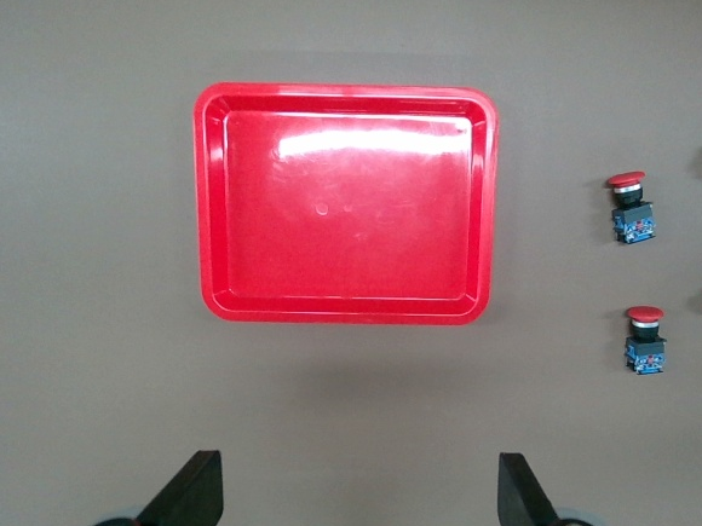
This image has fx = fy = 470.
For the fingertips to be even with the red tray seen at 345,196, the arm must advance 393 millimeters.
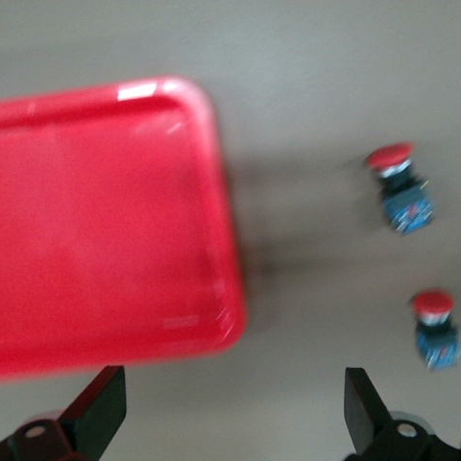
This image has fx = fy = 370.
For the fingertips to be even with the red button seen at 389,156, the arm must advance 180 millimeters.
